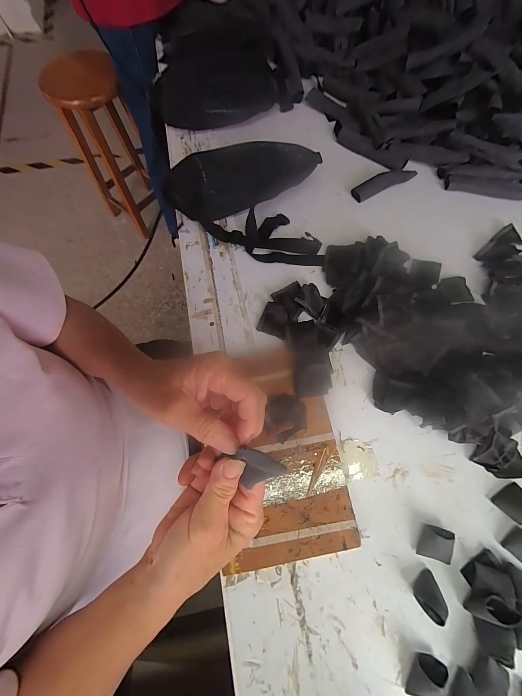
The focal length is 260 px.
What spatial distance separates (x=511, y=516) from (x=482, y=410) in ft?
0.484

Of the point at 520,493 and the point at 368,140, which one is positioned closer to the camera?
the point at 520,493

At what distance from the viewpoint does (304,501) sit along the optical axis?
34.3cm

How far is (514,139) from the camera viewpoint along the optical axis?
52.6cm

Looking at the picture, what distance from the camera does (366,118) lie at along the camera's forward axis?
54.0 centimetres

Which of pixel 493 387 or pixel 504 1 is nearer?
pixel 493 387

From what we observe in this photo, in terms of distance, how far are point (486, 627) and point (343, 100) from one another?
38.62 inches

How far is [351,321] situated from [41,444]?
15.47 inches

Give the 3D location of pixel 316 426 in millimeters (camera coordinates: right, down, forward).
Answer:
(79, 112, 371)

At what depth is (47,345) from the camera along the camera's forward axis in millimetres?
272

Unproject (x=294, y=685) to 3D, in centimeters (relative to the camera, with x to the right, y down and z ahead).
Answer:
(3.9, 38.5, 29.6)

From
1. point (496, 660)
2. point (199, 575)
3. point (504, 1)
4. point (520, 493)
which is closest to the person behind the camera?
point (199, 575)

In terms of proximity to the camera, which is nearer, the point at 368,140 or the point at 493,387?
the point at 493,387

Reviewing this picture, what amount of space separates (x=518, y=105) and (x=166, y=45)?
0.829m

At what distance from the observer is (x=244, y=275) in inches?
18.27

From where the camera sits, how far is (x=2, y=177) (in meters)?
1.641

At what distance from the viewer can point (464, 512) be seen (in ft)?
1.150

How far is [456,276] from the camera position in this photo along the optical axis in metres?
0.462

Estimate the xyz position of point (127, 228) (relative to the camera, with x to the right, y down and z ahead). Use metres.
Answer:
(-0.765, -0.686, 1.484)

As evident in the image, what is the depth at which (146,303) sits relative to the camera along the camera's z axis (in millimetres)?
1309

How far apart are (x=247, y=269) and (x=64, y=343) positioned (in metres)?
0.300

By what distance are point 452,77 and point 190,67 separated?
1.868 ft

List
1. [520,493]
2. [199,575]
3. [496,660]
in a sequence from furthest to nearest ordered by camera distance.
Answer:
[520,493]
[496,660]
[199,575]
